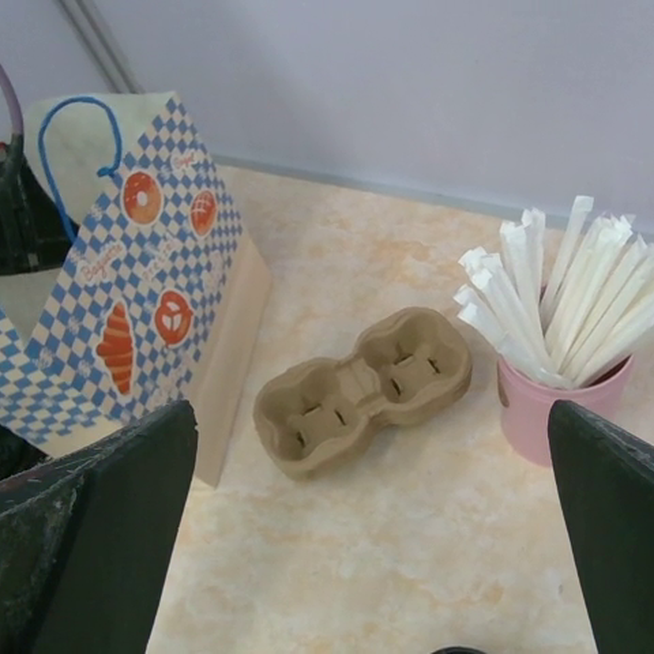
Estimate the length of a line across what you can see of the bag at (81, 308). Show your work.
True size ≈ 33.0 cm
Edges: (44, 450), (139, 95)
Size in pixels = √((139 − 44)² + (450 − 95)²) = 367 px
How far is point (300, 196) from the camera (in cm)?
83.8
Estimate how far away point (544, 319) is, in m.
0.494
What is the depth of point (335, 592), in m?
0.537
